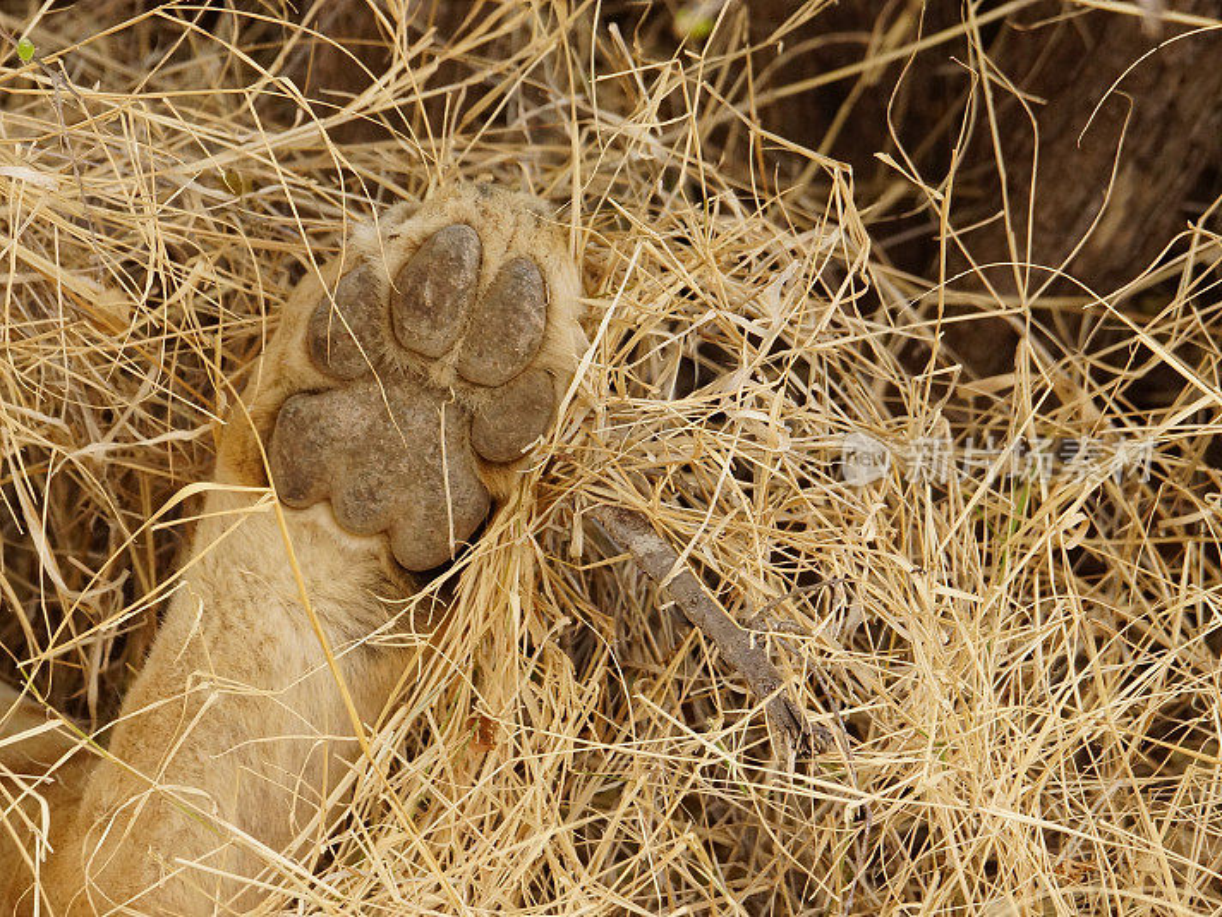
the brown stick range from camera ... 643 millimeters.
